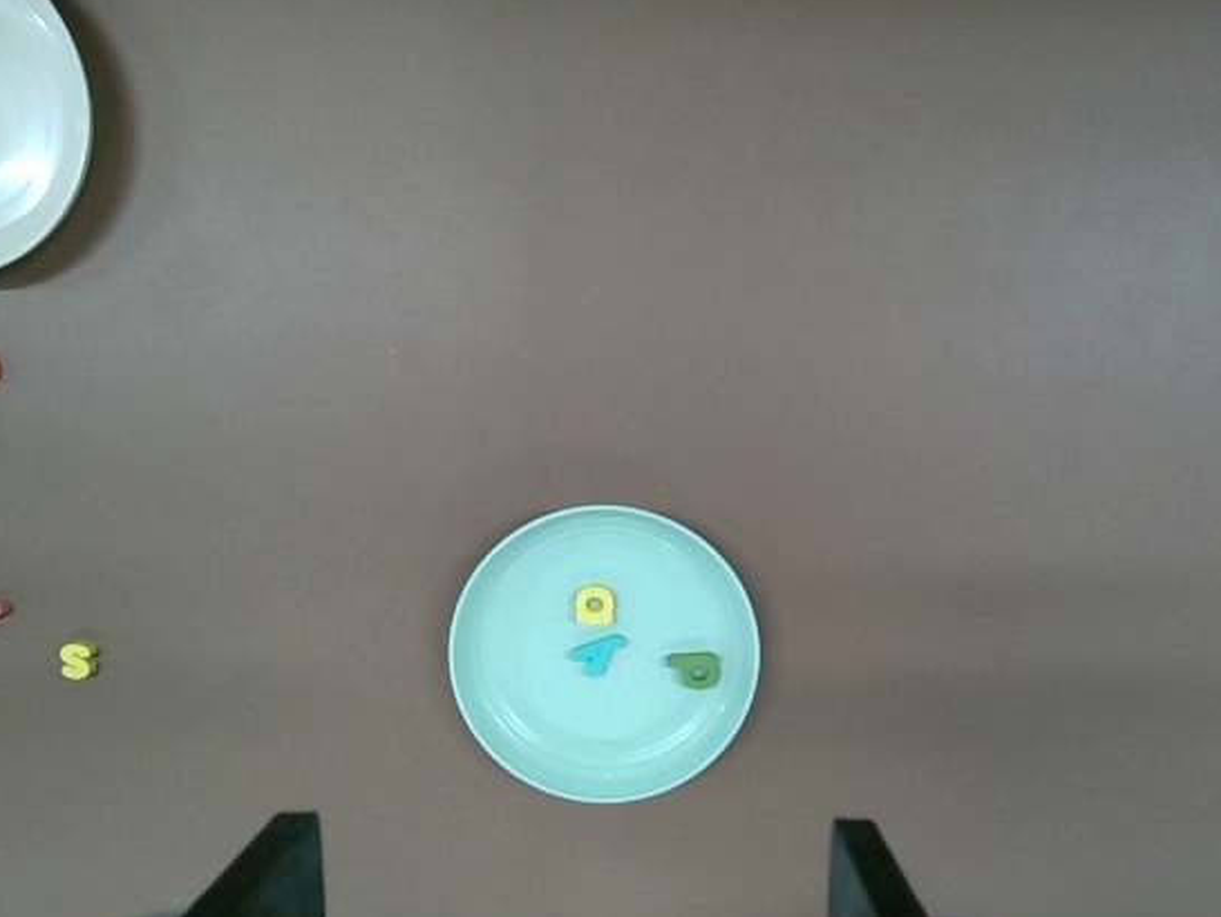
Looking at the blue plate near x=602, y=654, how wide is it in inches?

7.8 inches

